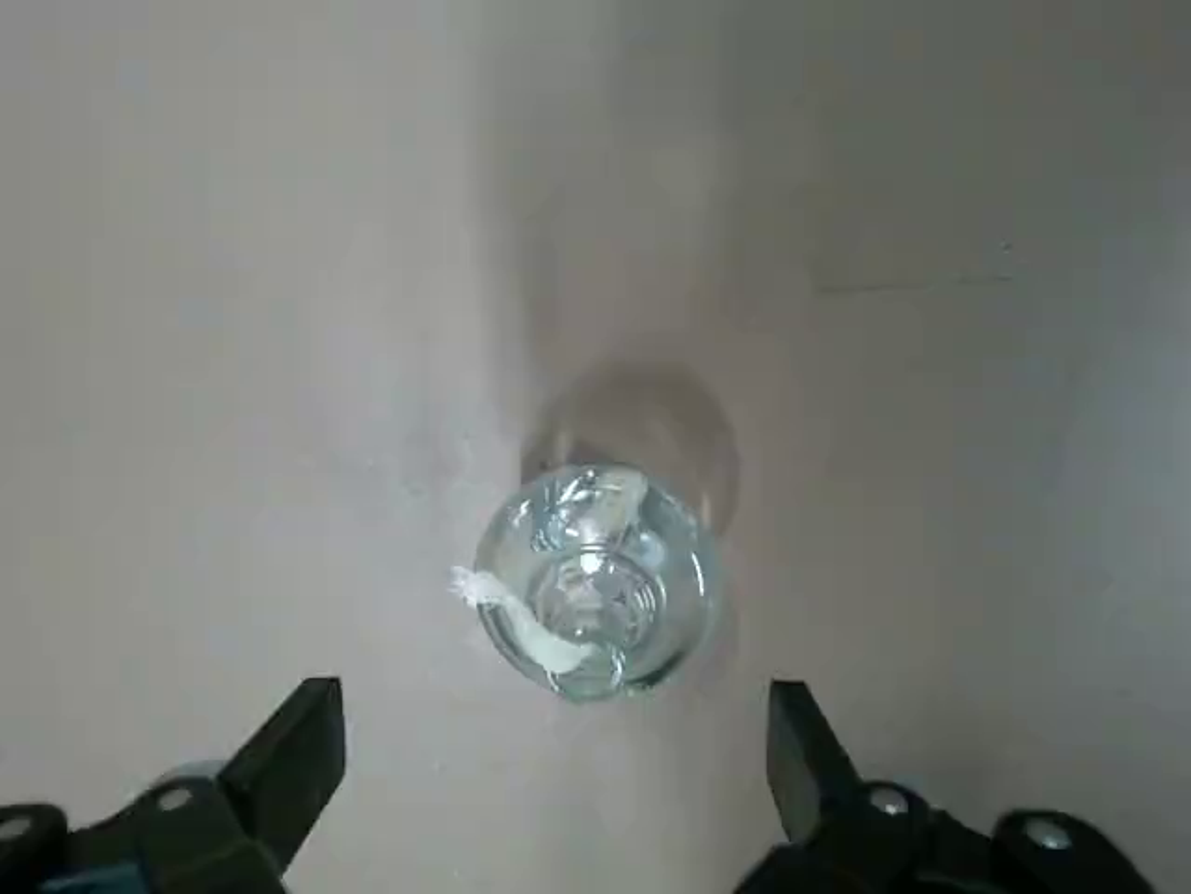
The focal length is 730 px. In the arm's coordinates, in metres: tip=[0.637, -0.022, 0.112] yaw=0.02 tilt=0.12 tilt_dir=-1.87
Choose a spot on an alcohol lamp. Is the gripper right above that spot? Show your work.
Alcohol lamp: at (596, 587)
Going straight down, the gripper lands at: (574, 618)
Gap right in the image ≈ 0.005 m
Gap up in the image ≈ 0.001 m
Image right, in the arm's axes = (cos(yaw), sin(yaw)) = (cos(0.02), sin(0.02)) = (1.000, 0.020)
Image up, in the arm's axes = (-sin(yaw), cos(yaw)) = (-0.020, 1.000)
Move = gap right × image right + gap up × image up = 0.005 × (1.000, 0.020) + 0.001 × (-0.020, 1.000) = (0.005, 0.001) m
Target = tip + move = (0.637, -0.022) + (0.005, 0.001) = (0.642, -0.021) m
Length of the move = √(0.005² + 0.001²) = 0.005 m
Lined up (within 0.02 m)? 0.005 < 0.02, so yes
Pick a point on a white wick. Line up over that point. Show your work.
White wick: at (540, 643)
Going straight down, the gripper lands at: (574, 618)
Gap right in the image ≈ -0.008 m
Gap up in the image ≈ -0.004 m
Image right, in the arm's axes = (cos(yaw), sin(yaw)) = (cos(0.02), sin(0.02)) = (1.000, 0.020)
Image up, in the arm's axes = (-sin(yaw), cos(yaw)) = (-0.020, 1.000)
Move = gap right × image right + gap up × image up = -0.008 × (1.000, 0.020) + (-0.004) × (-0.020, 1.000) = (-0.008, -0.004) m
Target = tip + move = (0.637, -0.022) + (-0.008, -0.004) = (0.629, -0.026) m
Length of the move = √((-0.008)² + (-0.004)²) = 0.009 m
Lined up to begin with (within 0.02 m)? 0.009 < 0.02, so yes
